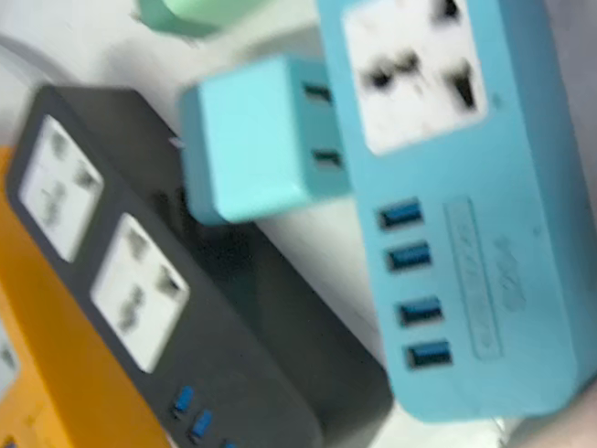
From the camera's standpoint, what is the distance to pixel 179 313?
205mm

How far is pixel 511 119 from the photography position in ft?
0.405

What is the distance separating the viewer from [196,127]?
0.199 m

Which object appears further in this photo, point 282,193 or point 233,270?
point 233,270

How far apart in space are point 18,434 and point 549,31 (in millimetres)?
234

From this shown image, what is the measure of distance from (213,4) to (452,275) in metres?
0.116

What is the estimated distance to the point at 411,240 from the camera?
0.475 feet

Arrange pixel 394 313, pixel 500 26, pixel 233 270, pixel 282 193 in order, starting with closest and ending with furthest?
pixel 500 26 < pixel 394 313 < pixel 282 193 < pixel 233 270

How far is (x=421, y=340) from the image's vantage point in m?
0.145

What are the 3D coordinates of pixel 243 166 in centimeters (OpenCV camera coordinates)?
(-1.3, -1.5, 18.7)

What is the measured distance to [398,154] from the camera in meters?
0.145

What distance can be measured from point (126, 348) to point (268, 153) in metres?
0.081

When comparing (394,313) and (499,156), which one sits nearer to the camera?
(499,156)

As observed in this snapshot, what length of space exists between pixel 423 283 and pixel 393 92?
0.042 meters

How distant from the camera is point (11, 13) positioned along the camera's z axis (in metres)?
0.321

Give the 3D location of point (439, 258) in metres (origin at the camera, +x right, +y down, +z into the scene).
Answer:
(0.032, 0.007, 0.140)

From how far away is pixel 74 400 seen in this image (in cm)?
25.9

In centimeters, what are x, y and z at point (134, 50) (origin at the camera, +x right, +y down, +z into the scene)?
(-5.7, -6.3, 26.4)

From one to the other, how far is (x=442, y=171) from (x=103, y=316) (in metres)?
0.135

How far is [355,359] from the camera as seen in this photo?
0.627ft

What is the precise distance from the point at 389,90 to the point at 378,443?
106mm

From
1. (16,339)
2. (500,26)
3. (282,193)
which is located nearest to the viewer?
(500,26)

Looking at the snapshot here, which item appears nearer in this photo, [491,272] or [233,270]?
[491,272]
